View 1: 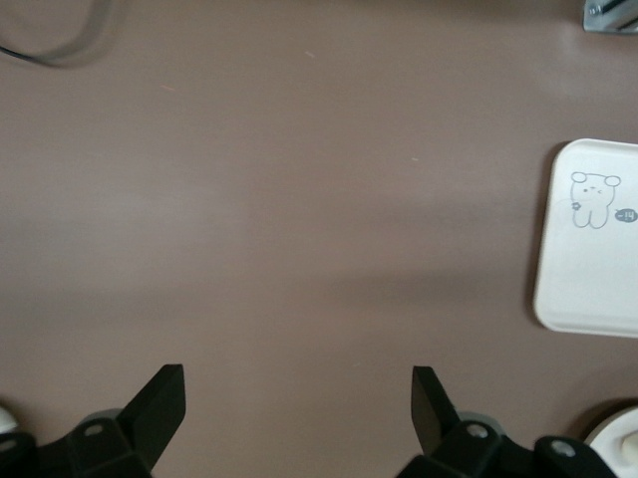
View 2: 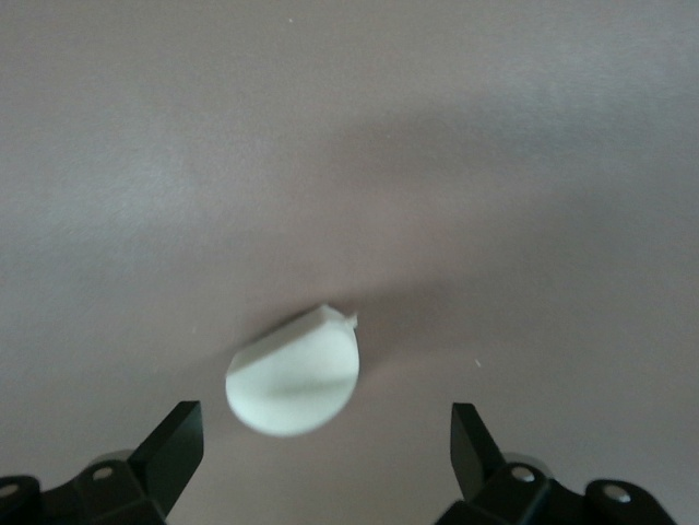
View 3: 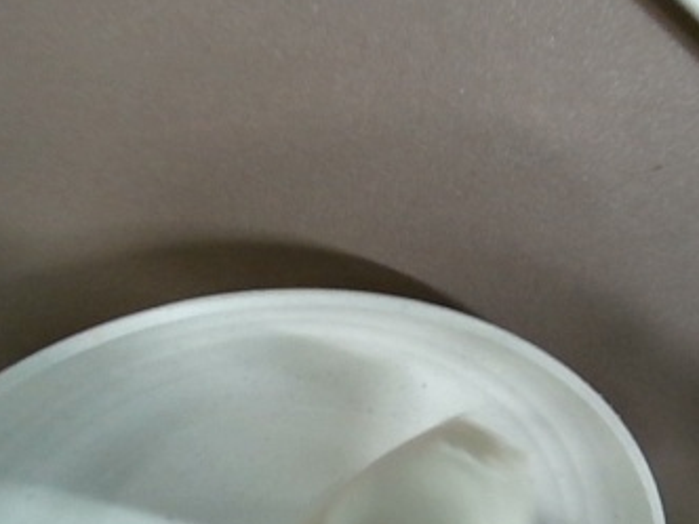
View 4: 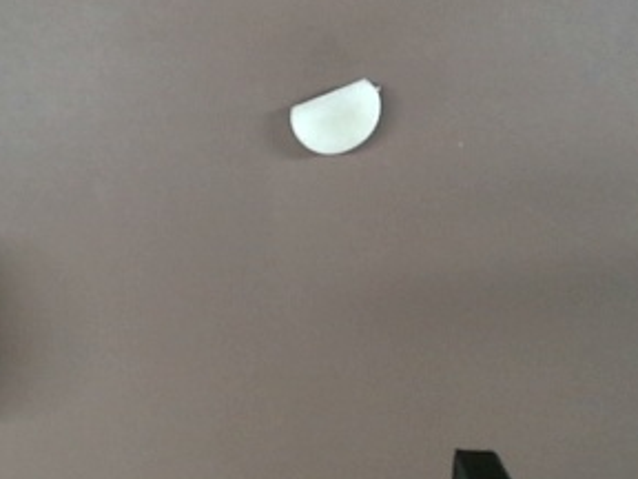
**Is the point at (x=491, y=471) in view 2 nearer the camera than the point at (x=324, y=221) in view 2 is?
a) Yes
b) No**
a

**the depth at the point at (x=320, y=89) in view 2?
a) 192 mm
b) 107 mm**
a

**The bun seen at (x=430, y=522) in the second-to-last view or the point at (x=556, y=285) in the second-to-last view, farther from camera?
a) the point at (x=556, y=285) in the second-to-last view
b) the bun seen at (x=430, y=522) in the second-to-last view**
a

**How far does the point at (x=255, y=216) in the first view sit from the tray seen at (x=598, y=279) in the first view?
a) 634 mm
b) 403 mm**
b

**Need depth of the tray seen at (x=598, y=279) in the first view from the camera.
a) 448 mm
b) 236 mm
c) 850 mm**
a

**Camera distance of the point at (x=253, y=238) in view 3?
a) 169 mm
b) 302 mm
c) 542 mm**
a

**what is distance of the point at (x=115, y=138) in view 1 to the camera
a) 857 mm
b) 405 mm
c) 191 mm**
b

